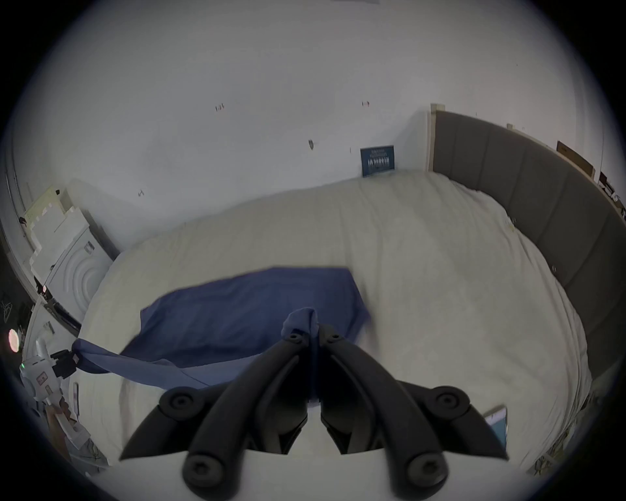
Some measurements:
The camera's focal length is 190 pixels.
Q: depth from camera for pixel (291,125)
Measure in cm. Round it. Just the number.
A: 67
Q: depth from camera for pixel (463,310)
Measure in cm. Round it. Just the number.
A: 27
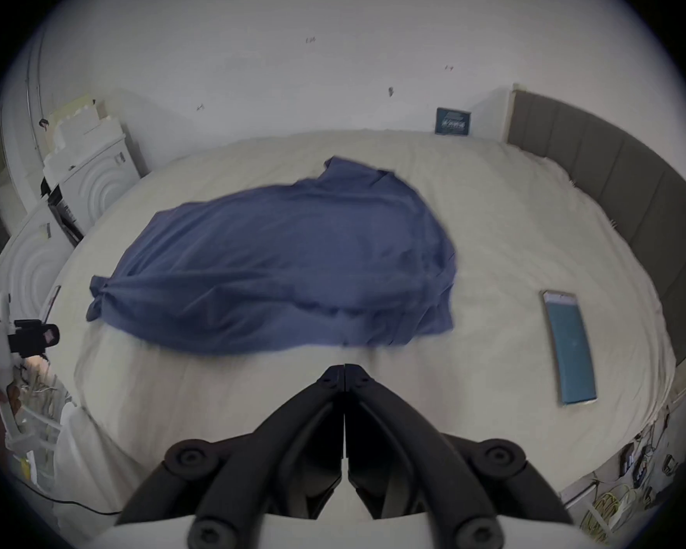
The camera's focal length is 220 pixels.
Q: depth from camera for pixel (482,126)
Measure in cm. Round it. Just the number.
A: 79
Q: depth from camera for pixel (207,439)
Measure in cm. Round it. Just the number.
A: 15
